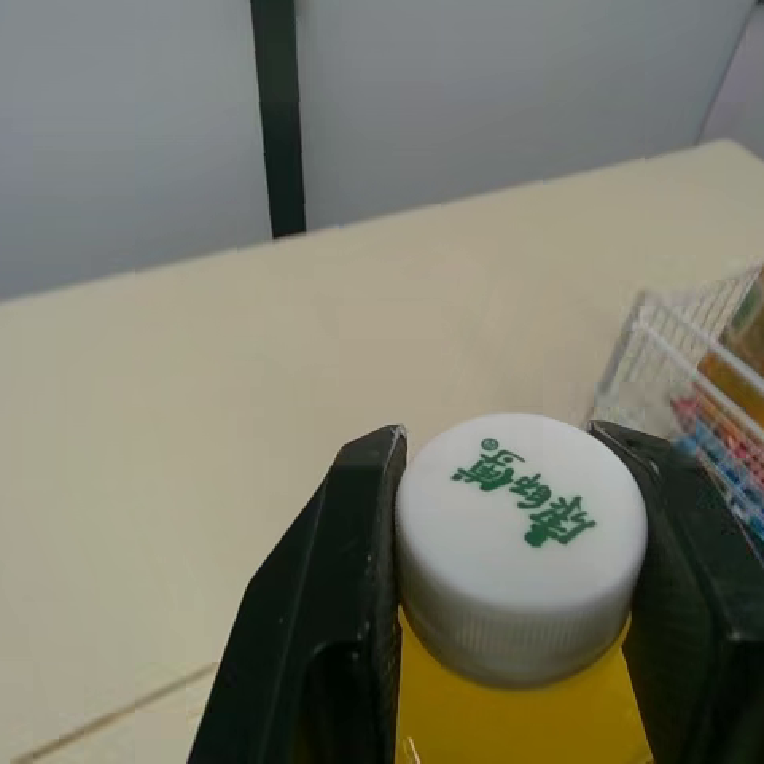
how far away is the white cap from the camera in this shot
No need to be exact.
Answer:
around 7 centimeters
Determine the physical width of the white cap. No need to be exact.
Answer:
around 3 centimeters
